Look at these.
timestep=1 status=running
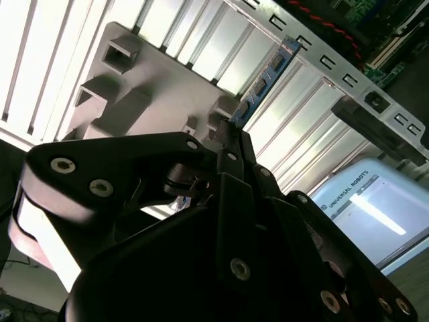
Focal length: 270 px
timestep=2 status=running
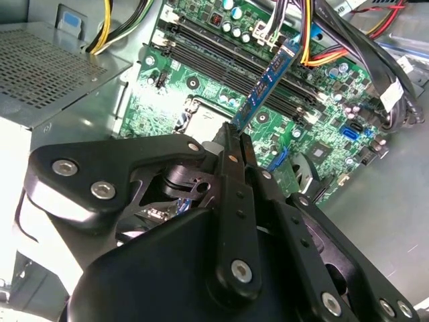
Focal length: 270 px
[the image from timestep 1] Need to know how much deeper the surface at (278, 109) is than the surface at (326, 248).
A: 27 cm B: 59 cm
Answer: A: 27 cm
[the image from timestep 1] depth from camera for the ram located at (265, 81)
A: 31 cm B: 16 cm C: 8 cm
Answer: B: 16 cm
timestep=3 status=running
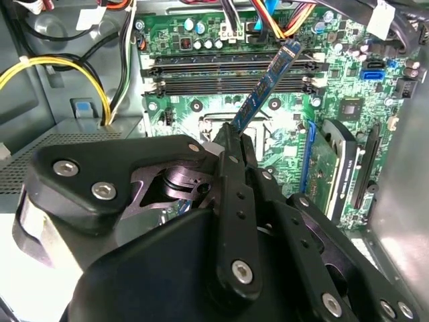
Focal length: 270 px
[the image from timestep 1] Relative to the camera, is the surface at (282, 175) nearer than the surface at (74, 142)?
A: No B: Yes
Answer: A: No
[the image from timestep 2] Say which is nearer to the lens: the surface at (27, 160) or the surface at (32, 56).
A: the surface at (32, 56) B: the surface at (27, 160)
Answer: B: the surface at (27, 160)
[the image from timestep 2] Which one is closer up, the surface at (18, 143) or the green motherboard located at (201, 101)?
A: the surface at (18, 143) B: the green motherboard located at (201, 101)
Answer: A: the surface at (18, 143)
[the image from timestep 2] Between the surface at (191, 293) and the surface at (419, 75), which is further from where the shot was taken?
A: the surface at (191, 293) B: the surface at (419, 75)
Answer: B: the surface at (419, 75)
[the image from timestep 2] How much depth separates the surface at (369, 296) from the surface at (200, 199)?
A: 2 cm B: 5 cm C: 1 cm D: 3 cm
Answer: D: 3 cm
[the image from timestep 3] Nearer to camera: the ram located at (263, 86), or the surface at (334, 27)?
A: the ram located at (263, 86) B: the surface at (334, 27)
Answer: A: the ram located at (263, 86)
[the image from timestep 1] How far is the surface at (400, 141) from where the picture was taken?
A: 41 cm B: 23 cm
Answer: B: 23 cm
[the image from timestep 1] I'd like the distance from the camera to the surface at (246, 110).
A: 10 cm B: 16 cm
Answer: B: 16 cm
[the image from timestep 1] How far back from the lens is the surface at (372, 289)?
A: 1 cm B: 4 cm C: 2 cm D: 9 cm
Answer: D: 9 cm
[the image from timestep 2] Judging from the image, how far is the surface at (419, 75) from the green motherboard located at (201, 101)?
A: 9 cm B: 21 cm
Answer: B: 21 cm
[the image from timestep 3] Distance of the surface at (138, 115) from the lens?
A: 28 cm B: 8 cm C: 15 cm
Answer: A: 28 cm
